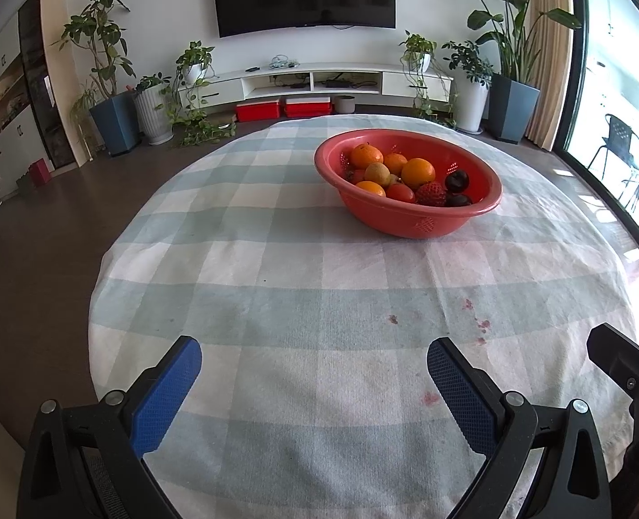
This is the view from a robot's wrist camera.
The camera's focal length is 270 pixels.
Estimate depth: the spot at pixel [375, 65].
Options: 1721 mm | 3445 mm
1721 mm
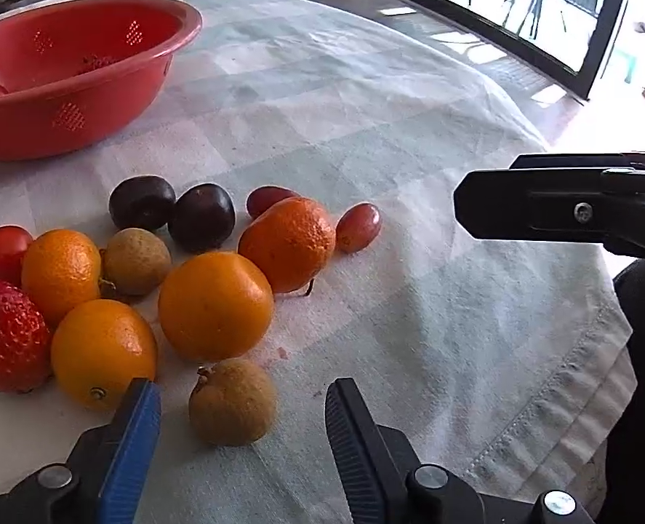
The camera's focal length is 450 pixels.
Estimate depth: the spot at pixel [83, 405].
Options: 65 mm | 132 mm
132 mm
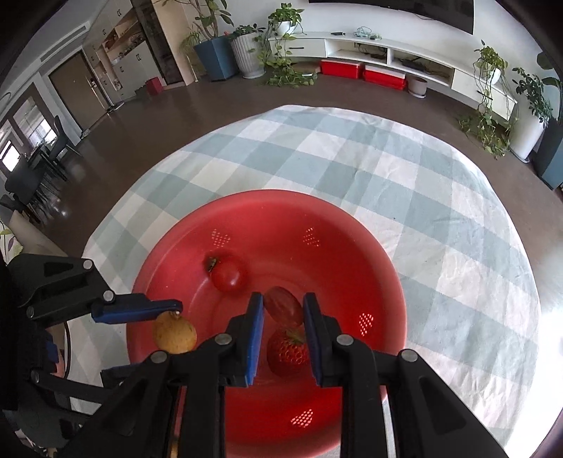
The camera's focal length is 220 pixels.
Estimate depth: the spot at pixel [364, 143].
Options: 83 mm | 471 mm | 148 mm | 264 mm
264 mm
